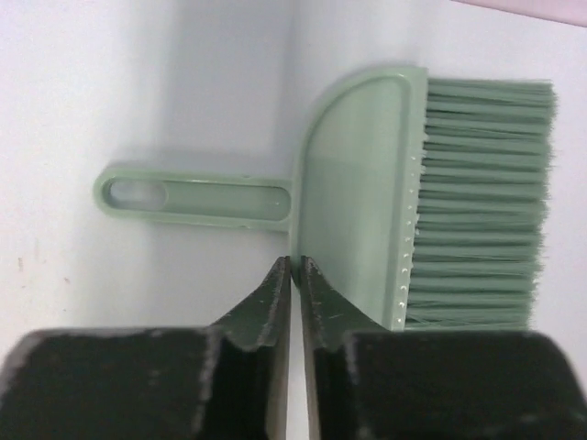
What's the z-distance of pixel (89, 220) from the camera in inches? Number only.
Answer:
6.0
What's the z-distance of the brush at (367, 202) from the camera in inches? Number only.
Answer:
6.1
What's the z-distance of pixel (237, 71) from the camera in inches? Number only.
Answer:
6.1
